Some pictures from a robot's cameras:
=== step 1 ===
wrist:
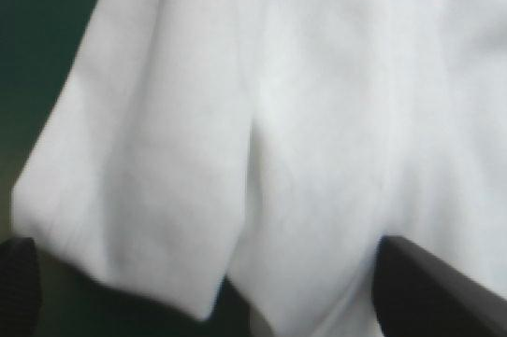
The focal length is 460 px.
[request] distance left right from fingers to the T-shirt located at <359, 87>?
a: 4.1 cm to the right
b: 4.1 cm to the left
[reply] a
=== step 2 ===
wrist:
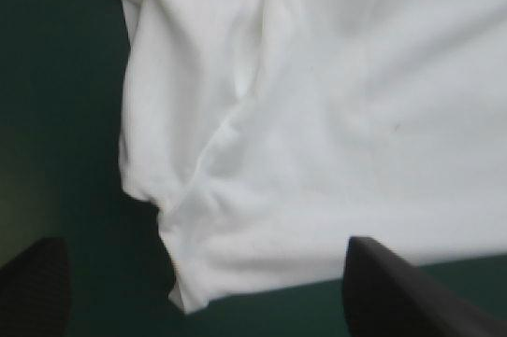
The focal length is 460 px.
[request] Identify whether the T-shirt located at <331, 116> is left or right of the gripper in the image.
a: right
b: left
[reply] a
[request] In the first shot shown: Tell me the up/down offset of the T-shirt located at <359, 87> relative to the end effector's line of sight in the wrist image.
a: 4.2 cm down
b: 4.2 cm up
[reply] b
